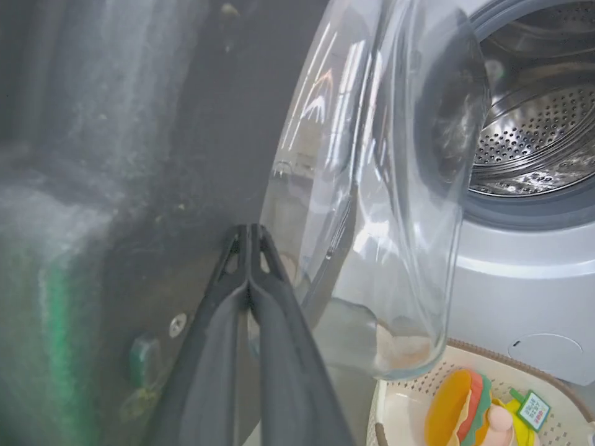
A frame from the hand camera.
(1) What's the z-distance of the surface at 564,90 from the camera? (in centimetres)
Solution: About 65.8 cm.
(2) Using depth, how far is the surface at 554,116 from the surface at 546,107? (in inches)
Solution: About 1.0 in, straight-line.
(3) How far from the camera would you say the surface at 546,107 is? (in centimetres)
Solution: 68.4 cm from the camera.
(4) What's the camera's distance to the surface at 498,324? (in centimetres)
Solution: Depth: 60.3 cm.
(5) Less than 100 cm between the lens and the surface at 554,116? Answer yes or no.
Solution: yes
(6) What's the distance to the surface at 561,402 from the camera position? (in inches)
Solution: Its depth is about 19.1 in.
